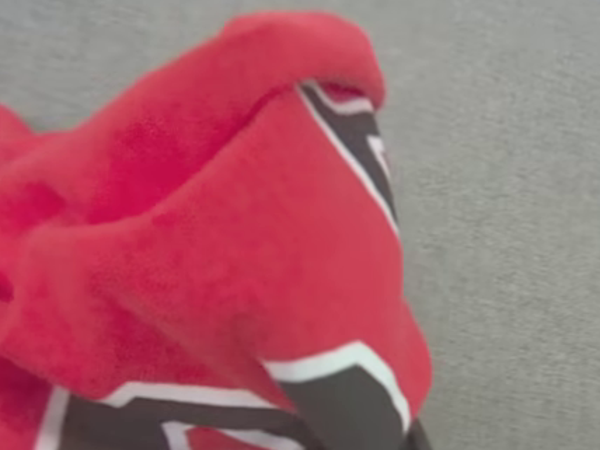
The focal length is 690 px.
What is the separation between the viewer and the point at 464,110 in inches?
11.08

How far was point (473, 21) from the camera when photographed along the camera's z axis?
309mm

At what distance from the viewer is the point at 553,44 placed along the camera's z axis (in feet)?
1.03

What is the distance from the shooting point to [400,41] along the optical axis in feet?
0.96

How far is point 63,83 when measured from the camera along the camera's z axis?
0.25 m

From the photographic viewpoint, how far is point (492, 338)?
0.772 ft

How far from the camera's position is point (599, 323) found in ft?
0.81

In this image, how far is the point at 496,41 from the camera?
0.31 metres
